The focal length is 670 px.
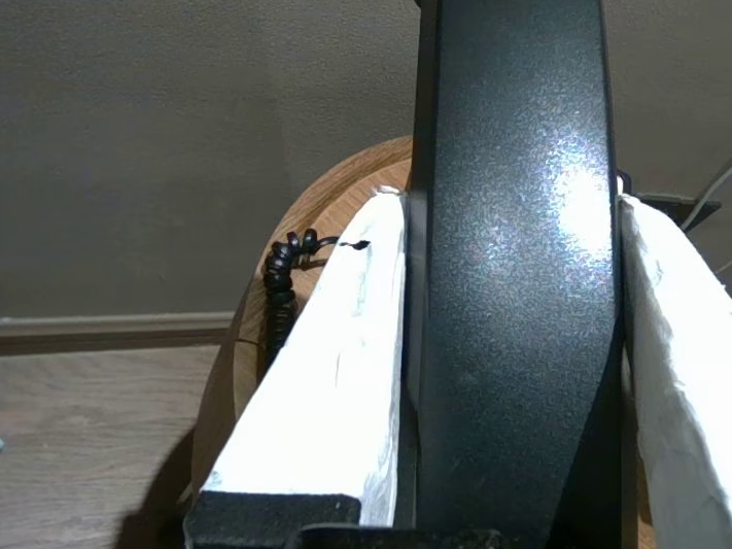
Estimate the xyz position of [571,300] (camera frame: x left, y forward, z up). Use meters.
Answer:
(-0.029, 0.090, -0.004)

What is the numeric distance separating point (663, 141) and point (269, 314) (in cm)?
57.2

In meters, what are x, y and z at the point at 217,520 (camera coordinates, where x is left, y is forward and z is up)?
(0.013, 0.063, -0.022)

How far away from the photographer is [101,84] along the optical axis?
0.54 metres

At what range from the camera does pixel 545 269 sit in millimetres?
92

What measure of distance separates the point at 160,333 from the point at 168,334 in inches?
0.41

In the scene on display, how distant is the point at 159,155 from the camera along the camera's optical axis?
627mm

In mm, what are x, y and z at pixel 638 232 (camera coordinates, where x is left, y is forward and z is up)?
(-39, 92, 6)

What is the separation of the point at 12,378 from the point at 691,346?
946 millimetres

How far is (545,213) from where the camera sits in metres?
0.09

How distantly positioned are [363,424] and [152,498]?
885mm

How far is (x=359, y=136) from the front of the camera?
0.65 meters

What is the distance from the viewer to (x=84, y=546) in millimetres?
833

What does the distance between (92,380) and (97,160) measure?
395 mm

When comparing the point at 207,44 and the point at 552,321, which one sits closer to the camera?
the point at 552,321

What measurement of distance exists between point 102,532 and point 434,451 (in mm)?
868

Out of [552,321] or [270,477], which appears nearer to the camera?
[270,477]

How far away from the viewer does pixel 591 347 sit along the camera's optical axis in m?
0.09

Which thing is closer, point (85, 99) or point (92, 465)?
point (85, 99)

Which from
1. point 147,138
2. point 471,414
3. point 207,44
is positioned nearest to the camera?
point 471,414

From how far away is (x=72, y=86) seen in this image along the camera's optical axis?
1.758ft

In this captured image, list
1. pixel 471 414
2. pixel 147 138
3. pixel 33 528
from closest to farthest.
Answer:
pixel 471 414 < pixel 147 138 < pixel 33 528

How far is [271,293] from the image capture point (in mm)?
384
